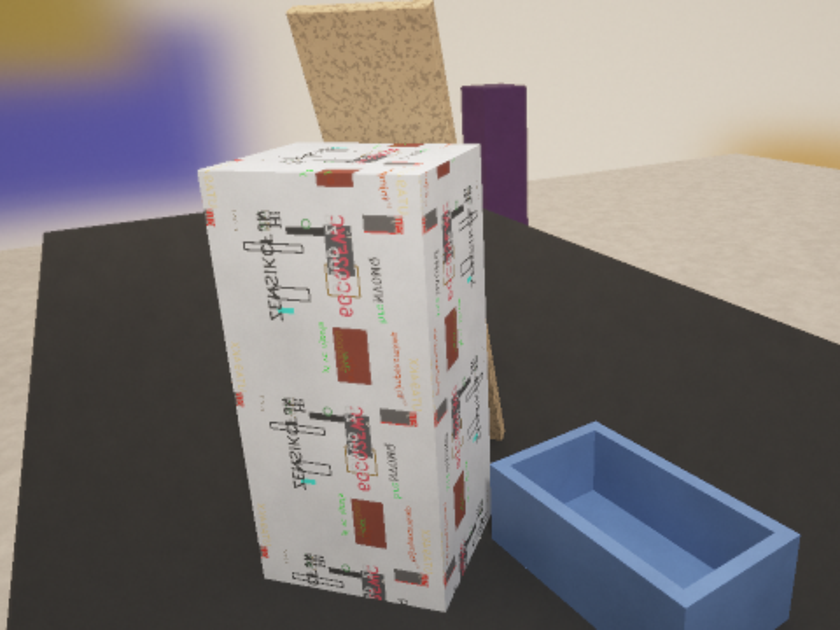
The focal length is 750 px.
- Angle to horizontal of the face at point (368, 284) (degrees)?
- 90°
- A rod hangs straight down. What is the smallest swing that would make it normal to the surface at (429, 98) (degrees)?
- 69°
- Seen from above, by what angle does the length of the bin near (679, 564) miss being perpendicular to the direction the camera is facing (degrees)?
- 60°
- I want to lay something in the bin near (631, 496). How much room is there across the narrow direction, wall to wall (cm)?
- 5.4 cm
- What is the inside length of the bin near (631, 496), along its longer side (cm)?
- 10.4 cm
